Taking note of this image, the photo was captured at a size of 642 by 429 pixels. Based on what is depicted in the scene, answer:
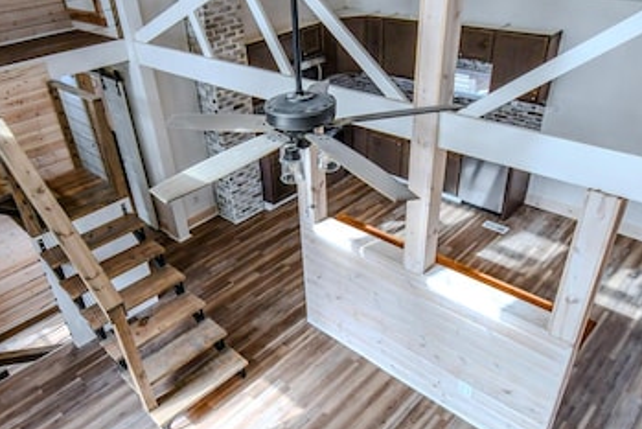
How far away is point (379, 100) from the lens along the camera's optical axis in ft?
11.2

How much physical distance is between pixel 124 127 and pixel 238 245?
194 centimetres

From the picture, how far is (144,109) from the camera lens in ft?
19.1

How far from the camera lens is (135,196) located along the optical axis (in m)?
6.93

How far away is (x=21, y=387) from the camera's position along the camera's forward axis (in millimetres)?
4694

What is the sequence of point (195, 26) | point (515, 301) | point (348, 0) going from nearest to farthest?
point (515, 301)
point (195, 26)
point (348, 0)

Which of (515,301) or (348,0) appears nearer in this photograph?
(515,301)

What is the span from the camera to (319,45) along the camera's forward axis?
284 inches

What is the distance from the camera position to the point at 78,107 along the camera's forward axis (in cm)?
646

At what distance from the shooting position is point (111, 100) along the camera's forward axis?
20.7 feet

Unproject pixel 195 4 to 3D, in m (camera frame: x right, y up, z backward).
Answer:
(-1.03, 1.71, -4.40)

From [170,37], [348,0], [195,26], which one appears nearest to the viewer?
[195,26]

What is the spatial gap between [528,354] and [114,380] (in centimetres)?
348

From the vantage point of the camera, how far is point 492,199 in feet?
22.4

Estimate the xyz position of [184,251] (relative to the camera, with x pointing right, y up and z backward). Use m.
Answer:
(-1.67, -0.45, -6.48)

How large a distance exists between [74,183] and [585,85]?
5.55m

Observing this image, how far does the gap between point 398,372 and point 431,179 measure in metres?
2.02

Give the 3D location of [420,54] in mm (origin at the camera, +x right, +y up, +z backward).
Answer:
(543, 878, -2989)

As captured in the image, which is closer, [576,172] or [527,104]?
[576,172]

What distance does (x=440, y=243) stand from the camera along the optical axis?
650 cm

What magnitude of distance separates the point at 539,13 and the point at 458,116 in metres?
3.59

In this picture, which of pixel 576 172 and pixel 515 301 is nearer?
pixel 576 172

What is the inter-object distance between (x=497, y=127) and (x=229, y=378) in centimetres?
309
